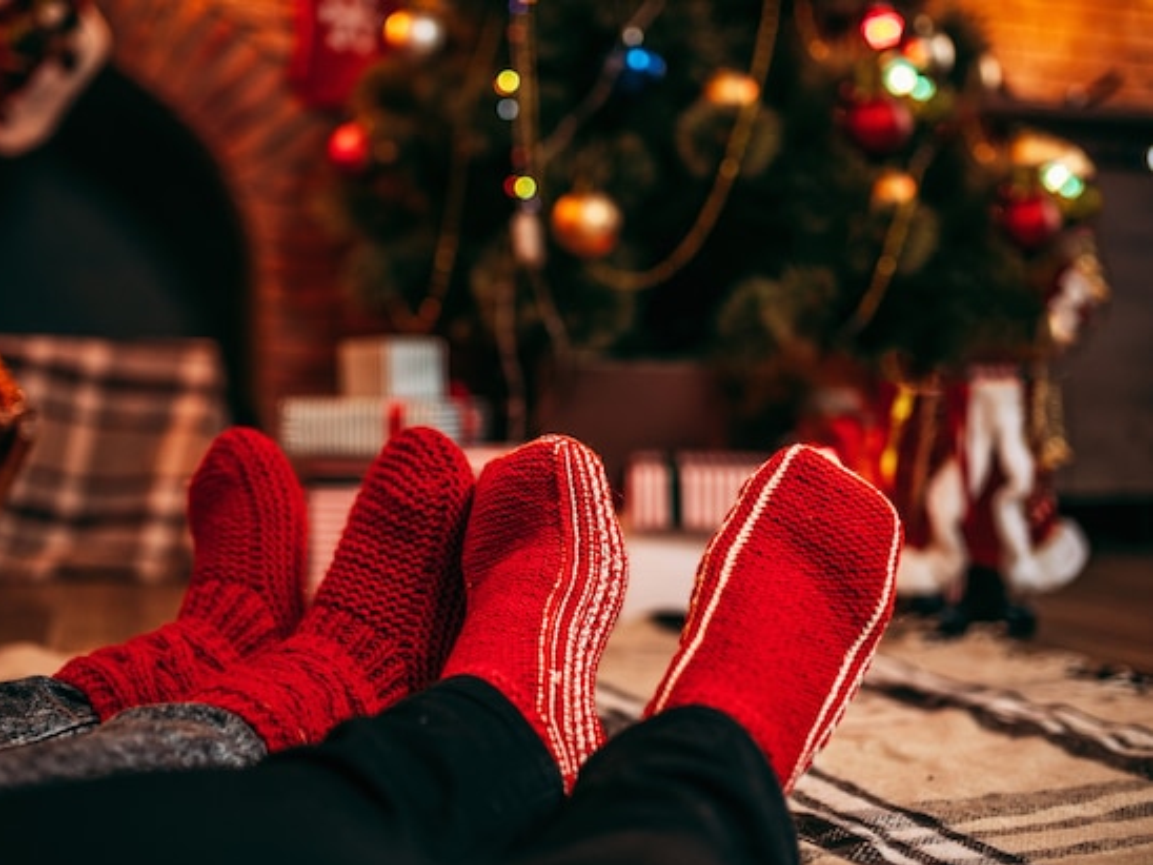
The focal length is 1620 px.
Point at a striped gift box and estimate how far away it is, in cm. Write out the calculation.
Pixel: (373, 424)
Opposite edges: (280, 428), (487, 415)
Size in pixels = √((487 - 280)² + (428 - 415)²) = 207 px
True size ≈ 27.5 cm
Distance = focal length · true size / size in pixels = 1620 · 27.5 / 207 = 215.2 cm
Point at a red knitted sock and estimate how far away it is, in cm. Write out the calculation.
Pixel: (545, 592)
Opposite edges: (541, 440), (567, 786)
Size in pixels = √((567 - 541)² + (786 - 440)²) = 347 px
True size ≈ 24.0 cm
Distance = focal length · true size / size in pixels = 1620 · 24.0 / 347 = 112.0 cm
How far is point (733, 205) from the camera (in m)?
2.498
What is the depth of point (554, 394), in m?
2.358
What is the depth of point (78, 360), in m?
2.554
